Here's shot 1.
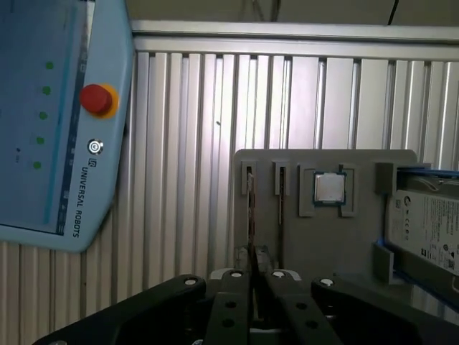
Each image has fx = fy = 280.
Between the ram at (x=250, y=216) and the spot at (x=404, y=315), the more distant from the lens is the ram at (x=250, y=216).
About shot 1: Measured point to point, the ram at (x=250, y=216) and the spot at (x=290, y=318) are 24 cm apart.
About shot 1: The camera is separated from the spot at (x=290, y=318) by 9 cm.
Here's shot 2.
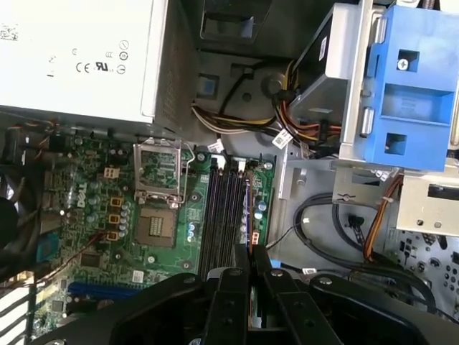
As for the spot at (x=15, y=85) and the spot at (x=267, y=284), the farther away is the spot at (x=15, y=85).
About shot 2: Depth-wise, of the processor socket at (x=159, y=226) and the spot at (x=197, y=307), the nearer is the spot at (x=197, y=307).
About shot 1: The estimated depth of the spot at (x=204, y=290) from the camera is 11 cm.
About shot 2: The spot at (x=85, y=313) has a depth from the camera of 30 cm.
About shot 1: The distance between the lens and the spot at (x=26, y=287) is 36 cm.
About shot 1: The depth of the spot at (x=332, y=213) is 33 cm.
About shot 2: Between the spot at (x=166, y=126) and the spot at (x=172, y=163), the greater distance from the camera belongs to the spot at (x=172, y=163).
